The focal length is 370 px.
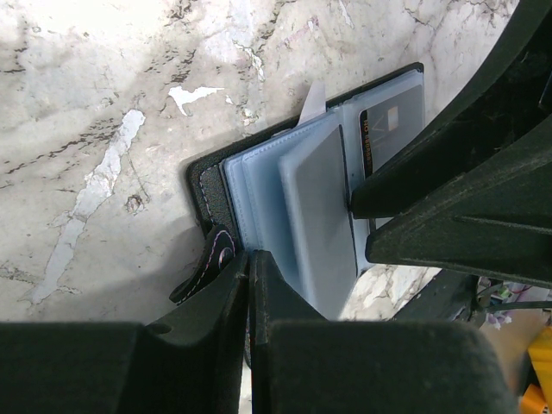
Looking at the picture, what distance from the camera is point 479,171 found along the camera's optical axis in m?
0.131

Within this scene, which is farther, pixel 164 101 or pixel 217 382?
pixel 164 101

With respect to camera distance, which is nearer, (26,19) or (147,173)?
(26,19)

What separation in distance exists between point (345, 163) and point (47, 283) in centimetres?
12.6

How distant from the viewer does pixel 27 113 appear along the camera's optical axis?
3.72 inches

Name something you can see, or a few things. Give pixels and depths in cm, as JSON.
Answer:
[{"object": "strap", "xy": [202, 269], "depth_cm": 13.5}]

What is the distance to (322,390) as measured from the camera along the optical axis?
0.099 feet

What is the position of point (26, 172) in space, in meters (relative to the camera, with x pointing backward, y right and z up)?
(-0.097, -0.066, 0.009)

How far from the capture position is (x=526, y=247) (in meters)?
0.145

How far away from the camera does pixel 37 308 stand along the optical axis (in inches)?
4.16

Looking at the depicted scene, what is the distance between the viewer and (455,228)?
0.464 ft

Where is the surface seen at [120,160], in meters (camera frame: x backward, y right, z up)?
(-0.113, -0.048, 0.014)

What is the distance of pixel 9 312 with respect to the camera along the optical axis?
101mm

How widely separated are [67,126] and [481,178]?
13.2cm

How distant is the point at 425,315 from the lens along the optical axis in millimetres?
309

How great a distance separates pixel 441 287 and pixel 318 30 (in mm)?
247

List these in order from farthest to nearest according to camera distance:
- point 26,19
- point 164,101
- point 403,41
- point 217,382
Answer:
point 403,41
point 164,101
point 26,19
point 217,382

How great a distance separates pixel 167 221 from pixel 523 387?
794 mm
